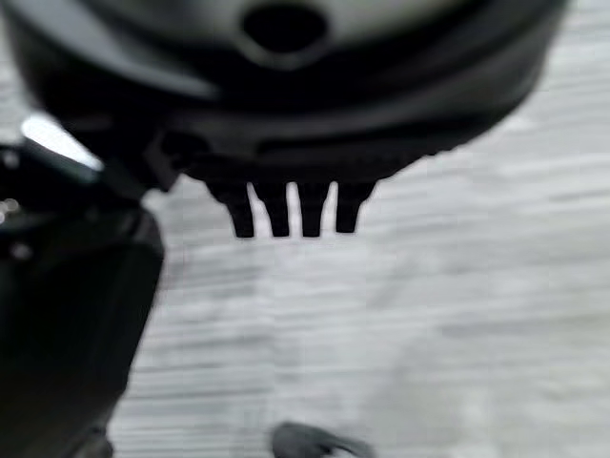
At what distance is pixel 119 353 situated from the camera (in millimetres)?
66

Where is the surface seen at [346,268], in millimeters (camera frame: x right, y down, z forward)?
(91, 64, 617)

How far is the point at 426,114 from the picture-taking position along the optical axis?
5.3 centimetres

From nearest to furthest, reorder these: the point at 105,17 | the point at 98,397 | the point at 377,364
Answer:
1. the point at 105,17
2. the point at 98,397
3. the point at 377,364

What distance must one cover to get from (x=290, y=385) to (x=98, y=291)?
59.7 cm

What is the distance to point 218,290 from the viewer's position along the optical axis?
26.23 inches

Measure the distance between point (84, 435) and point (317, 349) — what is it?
0.559 meters

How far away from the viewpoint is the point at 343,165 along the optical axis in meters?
0.068

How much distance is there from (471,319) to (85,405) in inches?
24.66

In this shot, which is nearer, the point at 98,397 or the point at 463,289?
the point at 98,397

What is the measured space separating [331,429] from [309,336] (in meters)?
0.173

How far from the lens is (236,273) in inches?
26.29

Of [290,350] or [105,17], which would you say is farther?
[290,350]

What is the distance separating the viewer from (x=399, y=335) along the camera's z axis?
0.566m

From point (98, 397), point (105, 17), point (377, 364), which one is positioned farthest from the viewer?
point (377, 364)

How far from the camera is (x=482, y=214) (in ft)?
1.972

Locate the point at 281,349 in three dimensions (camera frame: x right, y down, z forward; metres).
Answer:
(-0.047, 0.232, 0.601)

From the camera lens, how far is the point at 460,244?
591mm

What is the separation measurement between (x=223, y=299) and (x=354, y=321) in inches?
11.69

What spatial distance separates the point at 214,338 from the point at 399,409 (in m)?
0.402

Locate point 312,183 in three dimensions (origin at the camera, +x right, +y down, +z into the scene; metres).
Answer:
(0.002, -0.017, 0.089)

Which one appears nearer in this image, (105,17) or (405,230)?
(105,17)

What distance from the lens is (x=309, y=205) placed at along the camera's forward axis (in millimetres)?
130
